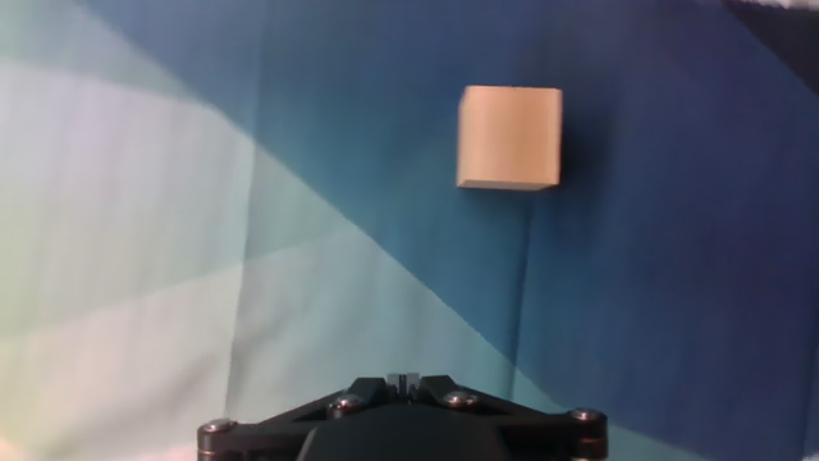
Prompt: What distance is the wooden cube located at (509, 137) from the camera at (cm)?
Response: roughly 37.3 cm

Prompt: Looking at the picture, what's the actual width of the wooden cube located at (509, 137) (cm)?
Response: roughly 6.7 cm

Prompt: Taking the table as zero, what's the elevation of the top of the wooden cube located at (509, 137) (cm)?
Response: roughly 5.9 cm

